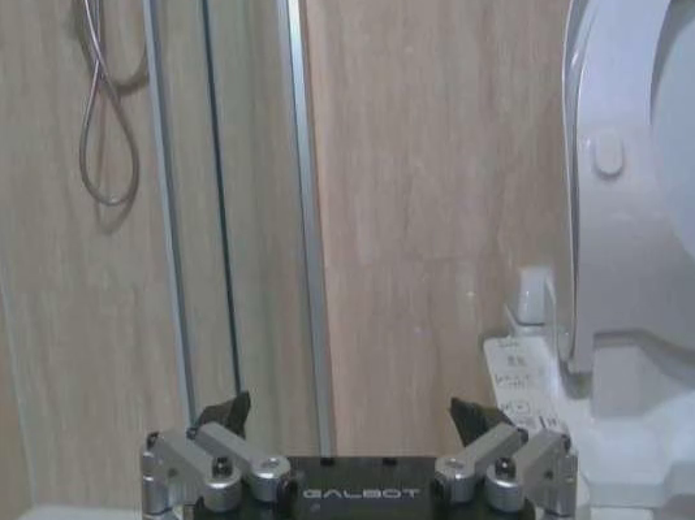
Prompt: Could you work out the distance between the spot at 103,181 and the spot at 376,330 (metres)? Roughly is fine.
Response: 0.70

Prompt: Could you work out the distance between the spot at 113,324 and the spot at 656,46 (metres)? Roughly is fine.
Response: 1.12

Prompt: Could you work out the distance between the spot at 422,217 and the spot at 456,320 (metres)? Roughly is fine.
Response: 0.17

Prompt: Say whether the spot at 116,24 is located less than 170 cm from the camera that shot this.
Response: yes

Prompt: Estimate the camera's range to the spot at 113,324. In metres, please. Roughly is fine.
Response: 1.03

